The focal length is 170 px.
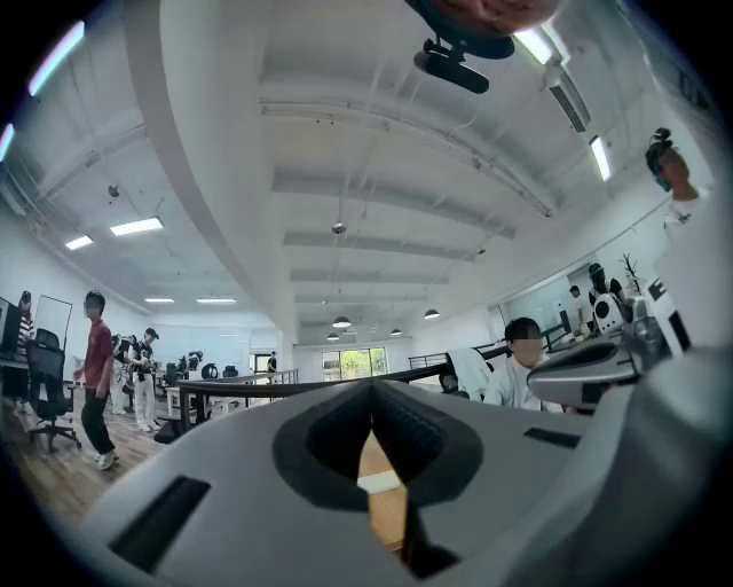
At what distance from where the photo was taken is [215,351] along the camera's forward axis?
375.1cm

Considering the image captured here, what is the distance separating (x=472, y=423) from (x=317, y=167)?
2.897 meters

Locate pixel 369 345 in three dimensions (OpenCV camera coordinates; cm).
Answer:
(6.8, 190.3, 610.9)

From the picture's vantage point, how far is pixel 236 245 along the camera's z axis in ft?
4.883

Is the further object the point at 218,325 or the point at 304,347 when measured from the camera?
the point at 304,347

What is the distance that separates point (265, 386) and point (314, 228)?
3067mm

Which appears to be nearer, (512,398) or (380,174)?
(512,398)

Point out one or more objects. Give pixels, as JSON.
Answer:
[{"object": "case", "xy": [379, 483]}]

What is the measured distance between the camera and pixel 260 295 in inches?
94.41

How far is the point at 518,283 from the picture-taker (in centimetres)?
377.1

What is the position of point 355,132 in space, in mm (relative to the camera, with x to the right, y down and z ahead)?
(-149, -2025, 1704)

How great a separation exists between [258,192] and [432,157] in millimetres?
2442

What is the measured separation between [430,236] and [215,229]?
399.9 centimetres

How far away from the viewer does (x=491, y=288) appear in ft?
14.709

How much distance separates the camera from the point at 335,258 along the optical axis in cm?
417.3

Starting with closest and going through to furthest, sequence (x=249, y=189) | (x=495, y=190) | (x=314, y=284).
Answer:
(x=249, y=189) → (x=495, y=190) → (x=314, y=284)

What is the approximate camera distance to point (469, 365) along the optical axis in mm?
1153

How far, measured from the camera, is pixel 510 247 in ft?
12.889
